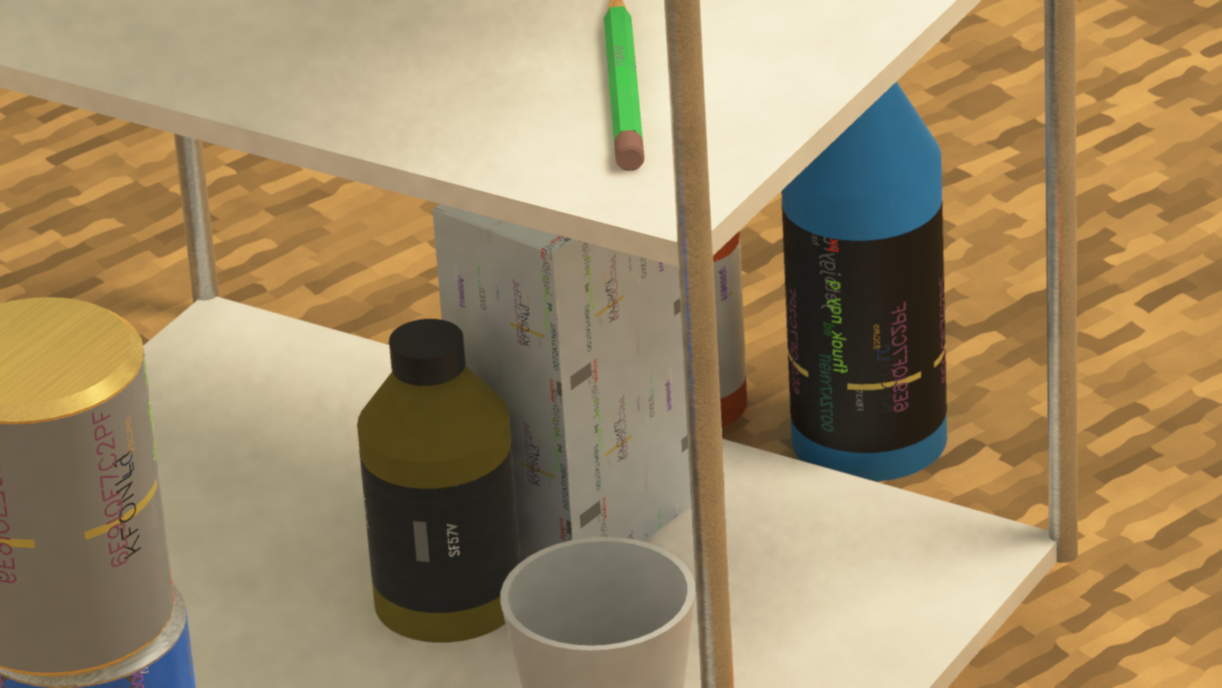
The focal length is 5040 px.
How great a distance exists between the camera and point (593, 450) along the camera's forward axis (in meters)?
2.066

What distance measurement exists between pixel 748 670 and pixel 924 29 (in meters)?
0.306

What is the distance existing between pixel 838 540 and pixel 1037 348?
0.184 m

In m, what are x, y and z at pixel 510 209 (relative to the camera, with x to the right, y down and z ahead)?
(-0.036, -0.048, 1.784)

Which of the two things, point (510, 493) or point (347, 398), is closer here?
point (510, 493)

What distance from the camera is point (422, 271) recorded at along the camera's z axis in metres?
2.331

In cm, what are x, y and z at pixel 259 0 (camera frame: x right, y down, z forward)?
(-13.3, -13.0, 191.6)

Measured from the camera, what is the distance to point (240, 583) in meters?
2.108

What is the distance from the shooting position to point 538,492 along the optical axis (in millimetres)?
2074

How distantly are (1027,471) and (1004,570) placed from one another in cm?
9.0

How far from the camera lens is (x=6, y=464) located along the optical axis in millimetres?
1650

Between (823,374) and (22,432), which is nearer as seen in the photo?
(22,432)

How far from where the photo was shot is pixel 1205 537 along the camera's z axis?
2117mm

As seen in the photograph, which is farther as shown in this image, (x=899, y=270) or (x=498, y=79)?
(x=899, y=270)

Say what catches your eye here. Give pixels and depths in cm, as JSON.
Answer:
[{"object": "bottle", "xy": [437, 490], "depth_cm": 202.4}]

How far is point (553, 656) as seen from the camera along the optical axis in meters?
1.924

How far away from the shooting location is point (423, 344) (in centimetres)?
201.9

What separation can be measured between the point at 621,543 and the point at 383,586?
133 millimetres
